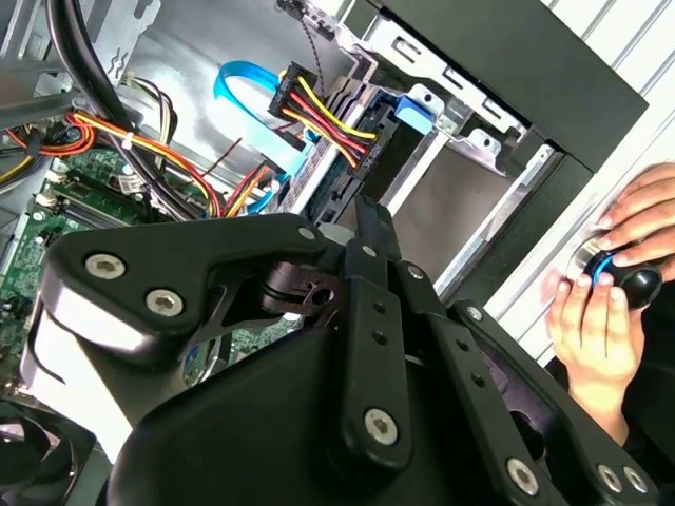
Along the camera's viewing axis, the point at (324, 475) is 2.4 in out.
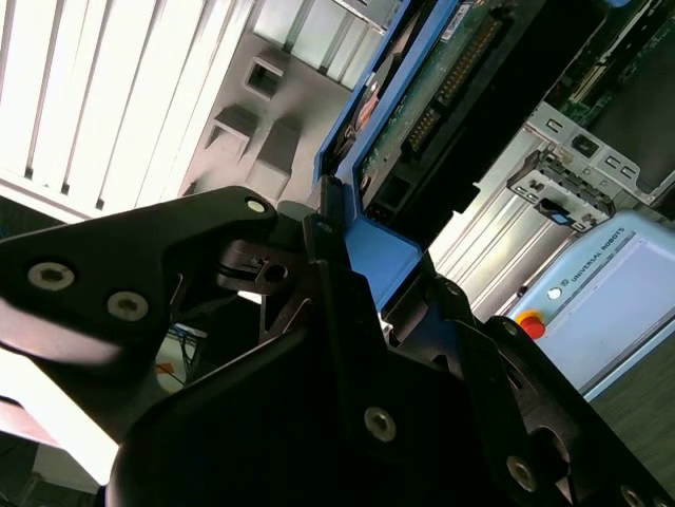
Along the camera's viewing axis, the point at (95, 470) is 2.6 in out.
